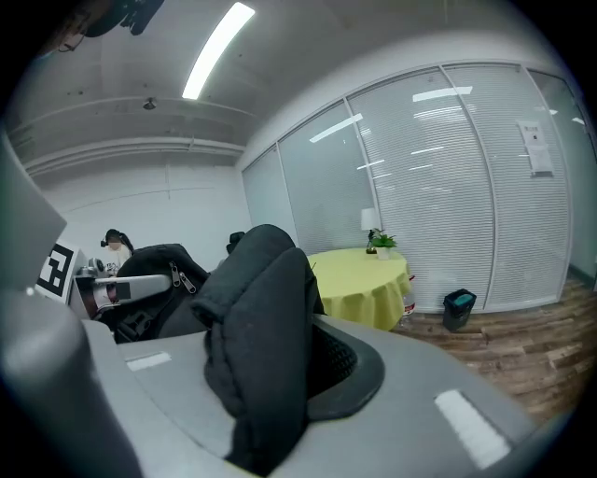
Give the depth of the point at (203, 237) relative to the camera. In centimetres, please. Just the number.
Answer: 218.8
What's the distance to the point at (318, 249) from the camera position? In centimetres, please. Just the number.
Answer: 180.2
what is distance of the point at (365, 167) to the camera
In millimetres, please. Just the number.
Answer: 1244
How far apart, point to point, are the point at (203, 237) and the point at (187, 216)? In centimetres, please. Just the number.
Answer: 46.2
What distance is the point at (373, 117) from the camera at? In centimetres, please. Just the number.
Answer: 104.7
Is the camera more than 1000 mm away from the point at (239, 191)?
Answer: Yes.
